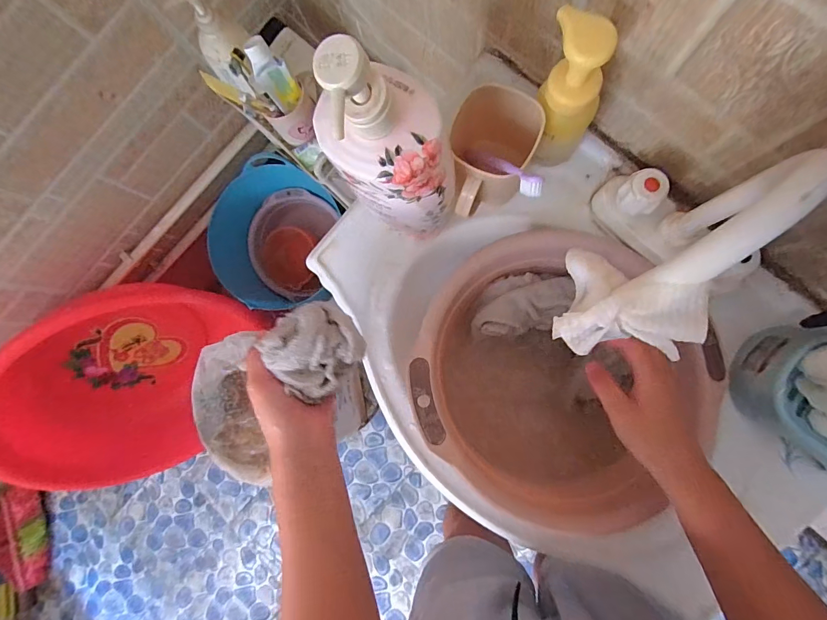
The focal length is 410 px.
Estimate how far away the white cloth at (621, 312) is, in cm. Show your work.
Edge pixels: (553, 321), (709, 321)
Real span ≈ 9.1 cm
Span in pixels = 709 − 553 = 156 px
Depth = focal length × real span / span in pixels = 410 × 9.1 / 156 = 23.9 cm
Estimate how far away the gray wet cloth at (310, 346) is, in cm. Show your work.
Edge pixels: (279, 381), (346, 314)
Real span ≈ 8.1 cm
Span in pixels = √((346 − 279)² + (381 − 314)²) = 95 px
Depth = focal length × real span / span in pixels = 410 × 8.1 / 95 = 35.0 cm
